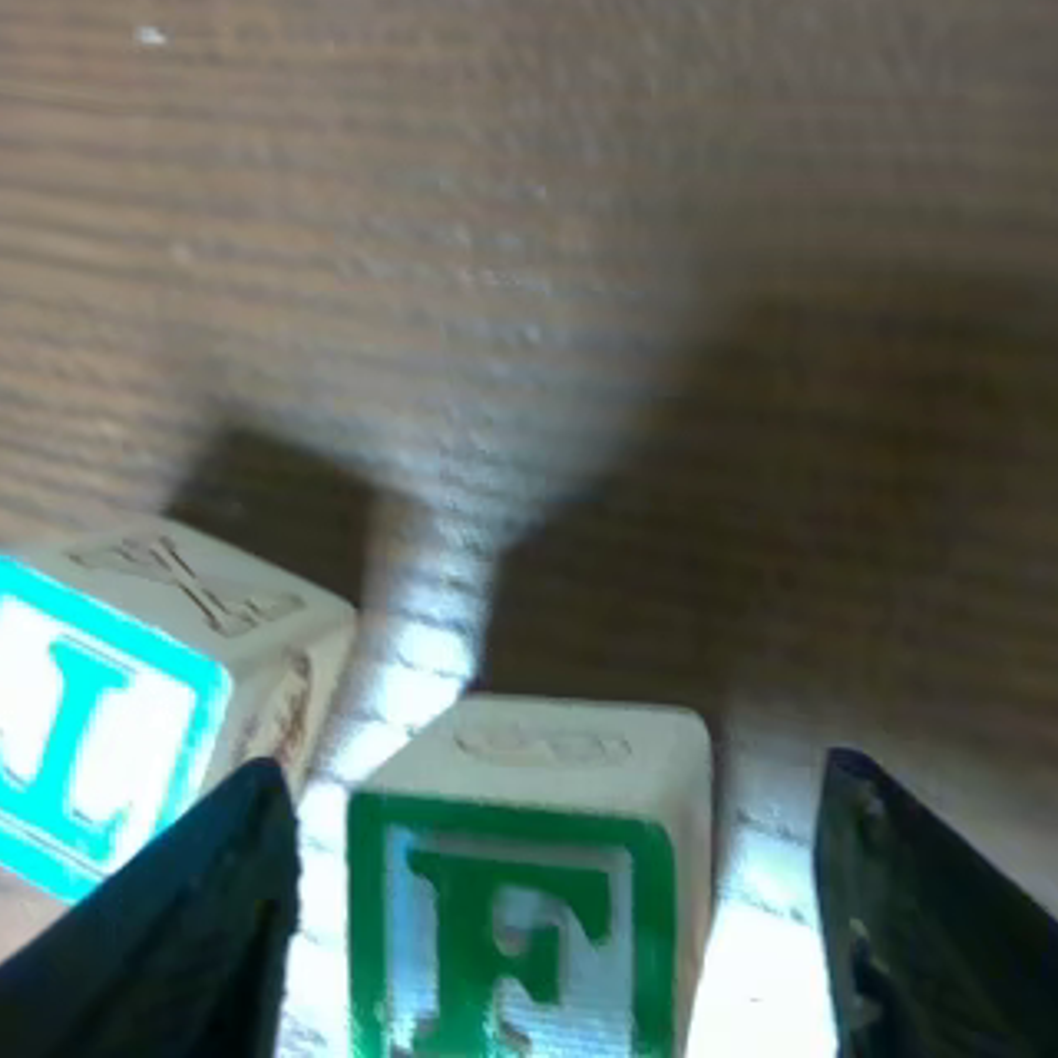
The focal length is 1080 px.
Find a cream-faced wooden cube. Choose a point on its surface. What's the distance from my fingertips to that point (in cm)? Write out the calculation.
Where the fingertips would meet: pixel (532, 852), depth ≈ 9.5 cm
Cream-faced wooden cube: pixel (143, 659), depth ≈ 10.1 cm
Ahead = object depth − fingertip depth = 10.1 − 9.5 = 0.6 cm
Right of the fingertips ≈ -3.7 cm
Down from the fingertips ≈ -1.6 cm
Distance = √(ahead² + right² + down²) = √(0.6² + (-3.7)² + (-1.6)²) = 4.1 cm
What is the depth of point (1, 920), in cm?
14.4
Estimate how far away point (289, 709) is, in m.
0.116
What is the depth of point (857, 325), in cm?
11.1
